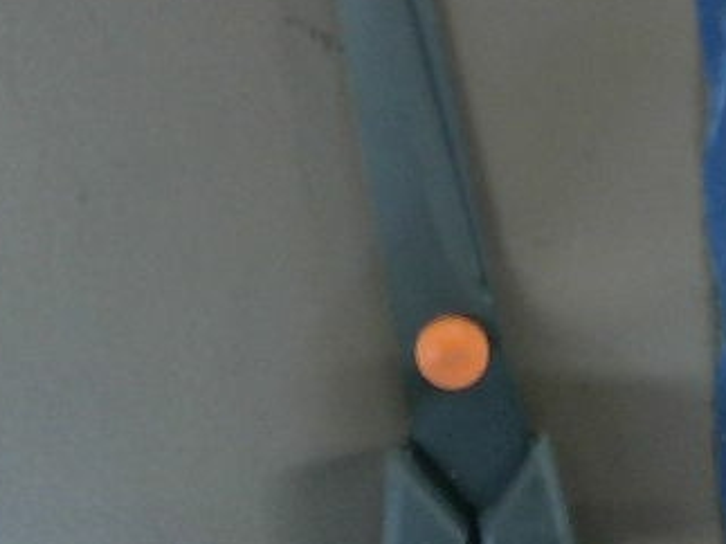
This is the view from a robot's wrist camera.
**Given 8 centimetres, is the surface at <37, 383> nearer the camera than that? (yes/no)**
no

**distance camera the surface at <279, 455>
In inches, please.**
6.2 inches

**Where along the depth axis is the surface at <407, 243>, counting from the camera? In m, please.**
0.146 metres

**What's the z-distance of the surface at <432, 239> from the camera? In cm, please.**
14.5 centimetres

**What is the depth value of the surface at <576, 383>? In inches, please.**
5.9 inches

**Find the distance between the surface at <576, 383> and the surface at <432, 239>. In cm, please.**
3.0 centimetres

